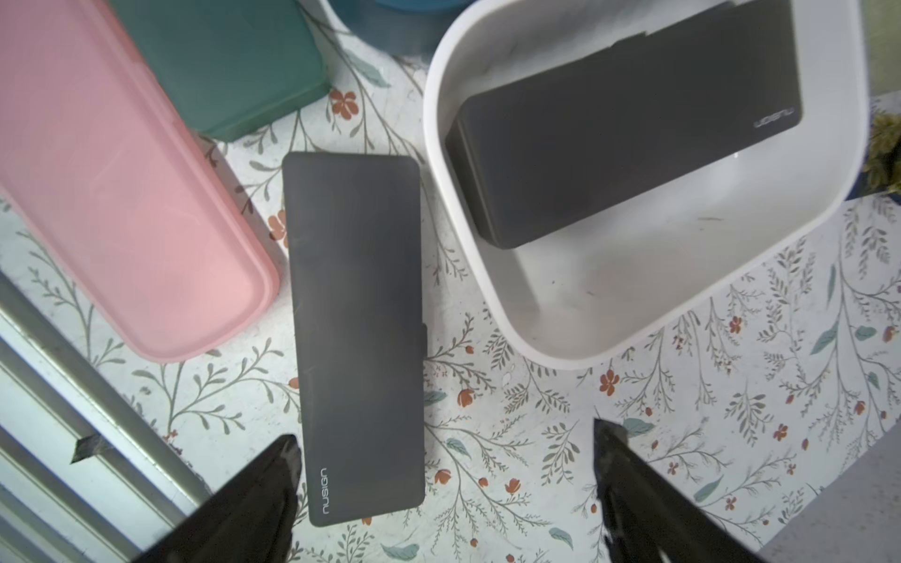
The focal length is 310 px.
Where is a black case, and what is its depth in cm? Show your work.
Pixel: (570, 139)
Endpoints: (607, 49), (660, 184)
Size in the image = √((660 - 607)² + (184 - 49)²) = 145 px
True size ≈ 7.3 cm
Depth = focal length · true size / size in the image = 310 · 7.3 / 145 = 15.6 cm
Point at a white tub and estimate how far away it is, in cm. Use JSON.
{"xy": [583, 290], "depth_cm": 22.3}
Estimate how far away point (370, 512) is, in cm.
18.7
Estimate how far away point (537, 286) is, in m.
0.218
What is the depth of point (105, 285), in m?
0.153
